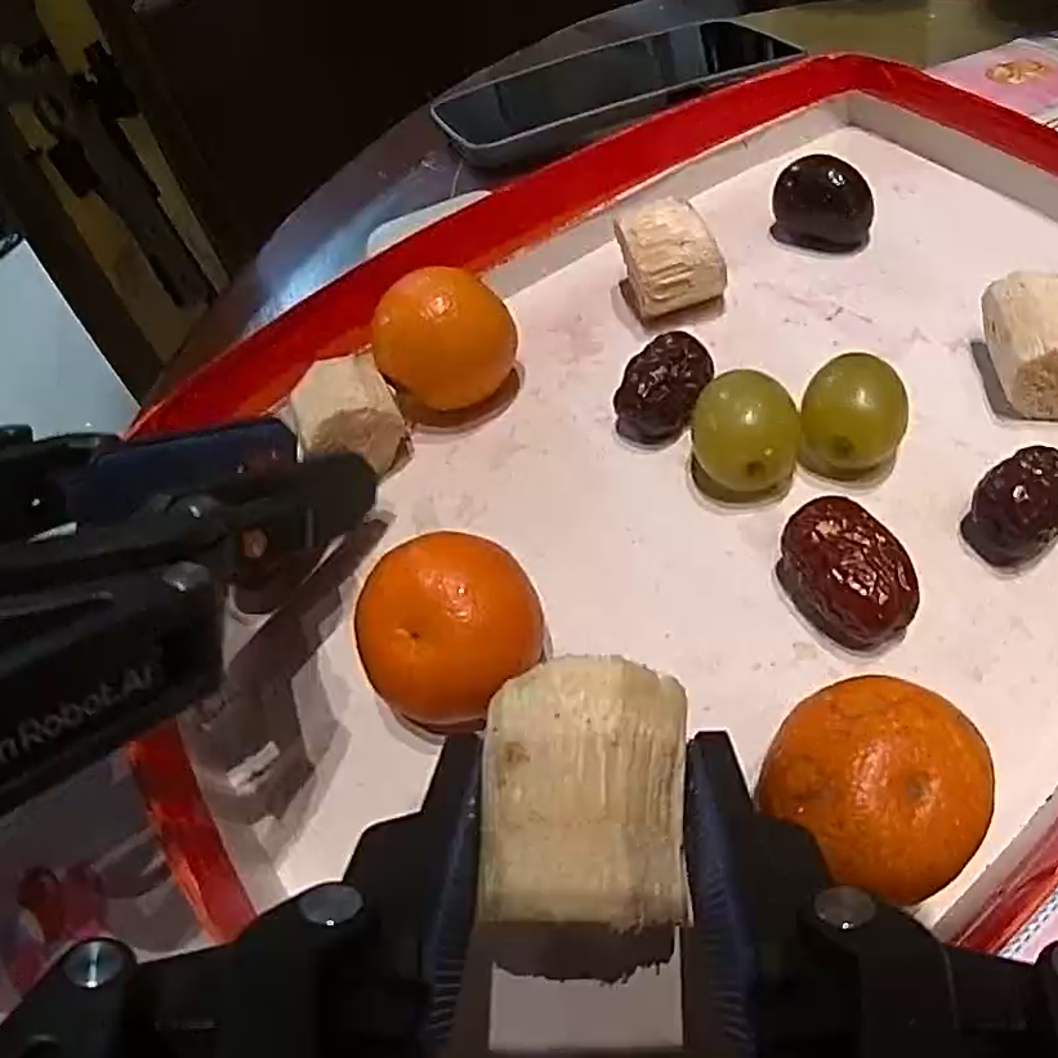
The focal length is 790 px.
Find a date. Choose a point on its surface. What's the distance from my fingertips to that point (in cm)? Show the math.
Where the fingertips would meet: at (588, 777), depth: about 12.9 cm
Date: at (844, 567), depth: about 13.6 cm
Ahead = object depth - fingertip depth = 13.6 - 12.9 = 0.7 cm
Right of the fingertips: about 4.6 cm
Down from the fingertips: about -3.5 cm
Total distance = sqrt(ahead^2 + right^2 + down^2) = sqrt(0.7^2 + 4.6^2 + (-3.5)^2) = 5.8 cm
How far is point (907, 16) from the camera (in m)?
0.355
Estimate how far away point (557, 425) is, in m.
0.189
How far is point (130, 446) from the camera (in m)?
0.146
